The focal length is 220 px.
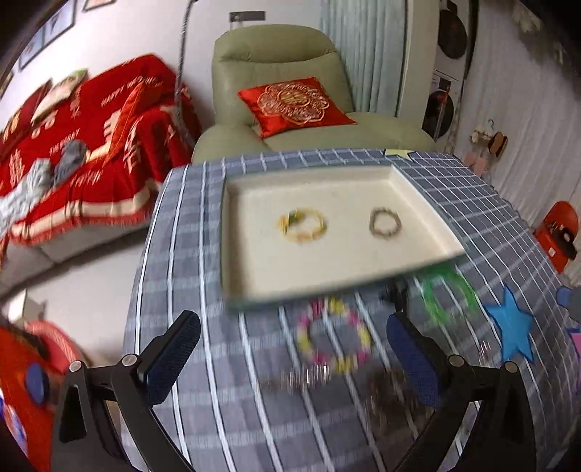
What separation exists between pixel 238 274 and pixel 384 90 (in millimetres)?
1270

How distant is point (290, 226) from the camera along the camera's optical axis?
0.942ft

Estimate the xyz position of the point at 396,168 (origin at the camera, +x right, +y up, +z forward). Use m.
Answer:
(0.183, 0.142, 0.349)

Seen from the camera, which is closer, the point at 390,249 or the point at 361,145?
the point at 390,249

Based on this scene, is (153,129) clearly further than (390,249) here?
Yes

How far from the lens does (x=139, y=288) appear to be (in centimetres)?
21.7

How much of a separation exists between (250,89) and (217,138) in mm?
434

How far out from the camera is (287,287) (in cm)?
22.9

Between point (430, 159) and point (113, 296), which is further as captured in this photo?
point (113, 296)

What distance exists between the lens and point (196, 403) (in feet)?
0.490

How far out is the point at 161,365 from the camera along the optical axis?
0.065 meters

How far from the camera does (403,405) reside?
0.478ft

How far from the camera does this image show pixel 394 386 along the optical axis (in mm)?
159

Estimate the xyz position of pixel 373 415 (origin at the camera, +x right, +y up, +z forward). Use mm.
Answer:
(68, -142, 143)

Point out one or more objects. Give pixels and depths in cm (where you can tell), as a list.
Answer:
- bronze bead bracelet [384, 222]
- gold bracelet [302, 225]
- red-covered sofa [115, 184]: 66.0 cm
- blue felt star [512, 326]
- tablecloth [203, 363]: 17.6 cm
- green bangle [448, 292]

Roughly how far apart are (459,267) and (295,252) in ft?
0.741

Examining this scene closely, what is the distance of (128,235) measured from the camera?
105.0 cm

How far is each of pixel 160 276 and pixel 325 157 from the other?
0.376 metres
